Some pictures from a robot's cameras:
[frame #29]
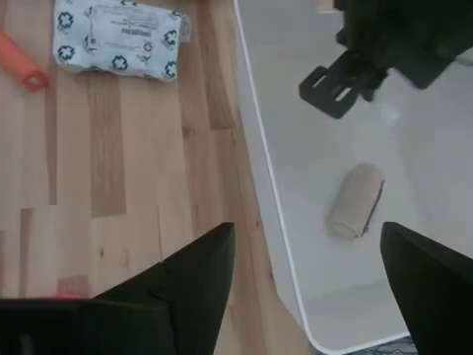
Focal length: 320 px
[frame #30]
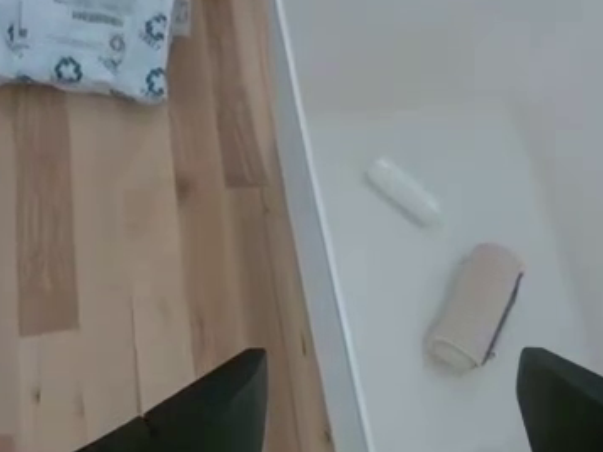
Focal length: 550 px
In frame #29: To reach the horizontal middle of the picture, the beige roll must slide left.
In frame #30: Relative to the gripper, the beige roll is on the right.
